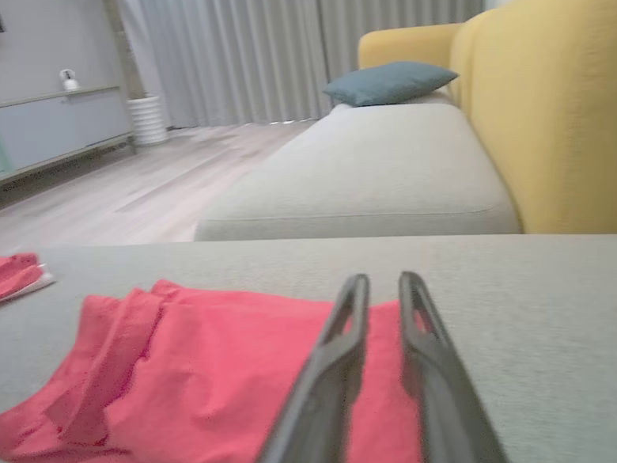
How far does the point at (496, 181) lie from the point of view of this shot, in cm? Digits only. 66.7
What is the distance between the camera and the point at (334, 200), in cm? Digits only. 65.2
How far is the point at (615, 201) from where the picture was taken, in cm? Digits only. 44.3
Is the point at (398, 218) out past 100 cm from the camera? No.
